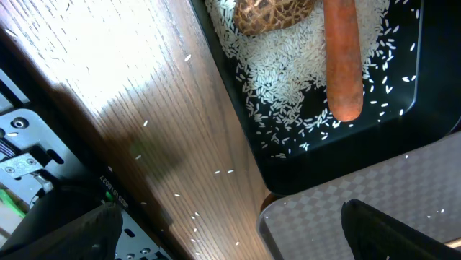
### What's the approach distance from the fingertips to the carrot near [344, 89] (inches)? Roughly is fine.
about 5 inches

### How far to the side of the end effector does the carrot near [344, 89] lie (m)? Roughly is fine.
right: 0.09 metres

